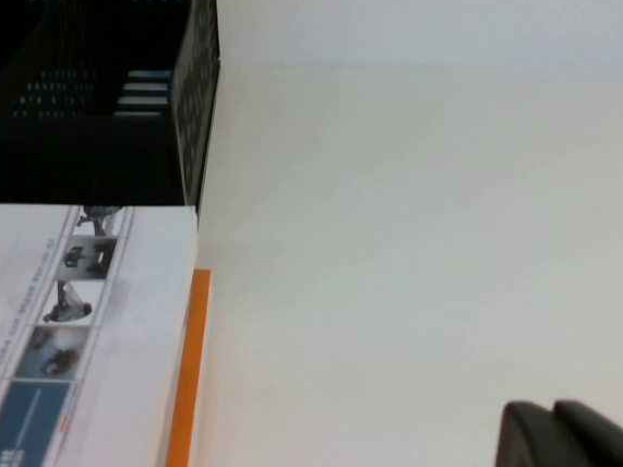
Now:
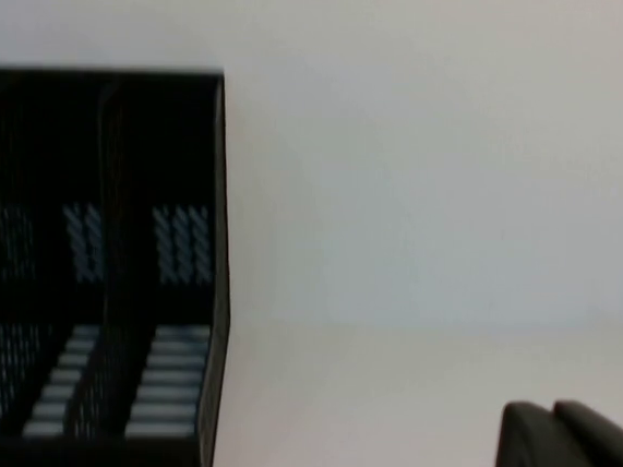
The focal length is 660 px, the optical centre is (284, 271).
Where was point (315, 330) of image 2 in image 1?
[310, 41]
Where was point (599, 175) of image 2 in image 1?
out of view
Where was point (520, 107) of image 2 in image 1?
out of view
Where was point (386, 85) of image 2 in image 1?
out of view
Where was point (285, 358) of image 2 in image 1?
[272, 67]
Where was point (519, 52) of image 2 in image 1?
out of view
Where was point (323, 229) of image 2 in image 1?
out of view
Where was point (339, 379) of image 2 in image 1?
[339, 84]
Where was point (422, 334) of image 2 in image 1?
[442, 42]
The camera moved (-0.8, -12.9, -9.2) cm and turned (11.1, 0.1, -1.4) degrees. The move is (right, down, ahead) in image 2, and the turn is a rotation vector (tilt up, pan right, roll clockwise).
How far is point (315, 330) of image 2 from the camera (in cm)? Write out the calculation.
Same point in image 1: (310, 41)
Lens distortion: small
With the camera's turn undone = (310, 41) rotated by (-11.1, -0.1, 1.4) degrees = (312, 178)
Parallax in y = 178 − 330 = -152 px
Pixels from centre = 178 − 271 = -93 px
Depth = (focal length × move down − pixels from centre × move ahead) / parallax = (660 × (-12.9) − (-93) × (-9.2)) / (-152) = (-8514 − 855.6) / (-152) = -9369.6 / (-152) = 61.6 cm
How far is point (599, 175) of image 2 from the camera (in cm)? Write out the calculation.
Same point in image 1: out of view, so can't triangulate
Depth ≈ 59.1 cm
